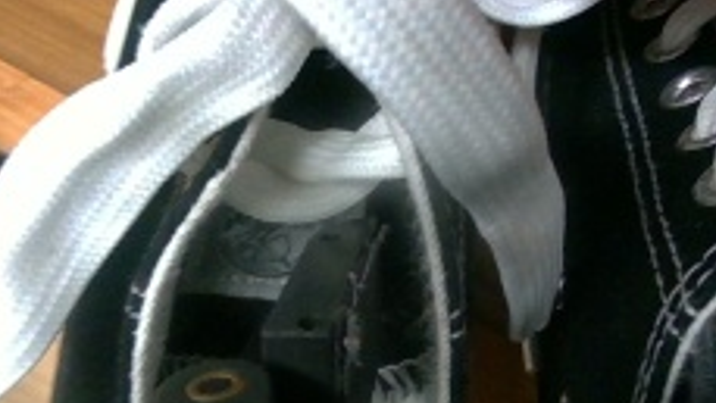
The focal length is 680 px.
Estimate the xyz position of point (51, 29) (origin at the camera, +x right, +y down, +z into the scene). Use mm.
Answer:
(-86, -48, 206)

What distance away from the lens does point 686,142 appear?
0.108 metres

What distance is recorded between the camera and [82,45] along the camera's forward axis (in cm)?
20.3

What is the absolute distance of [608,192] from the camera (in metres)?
0.112

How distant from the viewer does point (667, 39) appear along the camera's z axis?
12.1 cm

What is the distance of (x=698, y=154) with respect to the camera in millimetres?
105

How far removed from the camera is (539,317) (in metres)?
0.113

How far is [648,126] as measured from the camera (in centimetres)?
11.4

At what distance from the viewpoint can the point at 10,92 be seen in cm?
19.0
